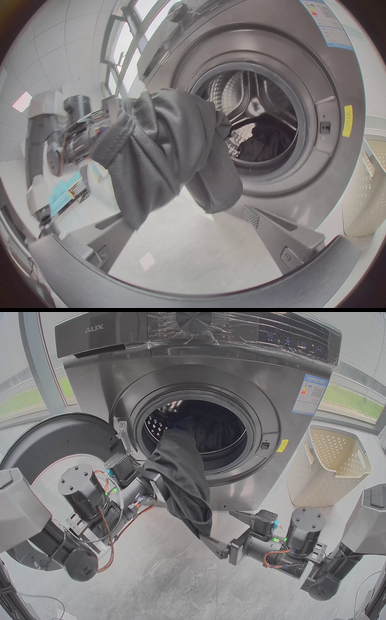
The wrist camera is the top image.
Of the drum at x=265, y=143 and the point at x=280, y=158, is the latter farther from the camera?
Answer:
Nope
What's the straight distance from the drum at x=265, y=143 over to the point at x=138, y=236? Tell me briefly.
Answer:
Roughly 90.1cm in a straight line.
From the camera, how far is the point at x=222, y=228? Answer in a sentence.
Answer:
I'd say 44.7cm.
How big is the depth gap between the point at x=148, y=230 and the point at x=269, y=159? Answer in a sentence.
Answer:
The point at x=148, y=230 is farther by 28.4cm.
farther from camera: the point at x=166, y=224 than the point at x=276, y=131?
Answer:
Yep
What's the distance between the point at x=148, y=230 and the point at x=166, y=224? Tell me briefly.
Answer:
Roughly 14.5cm in a straight line.
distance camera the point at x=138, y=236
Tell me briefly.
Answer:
54.6cm, roughly.
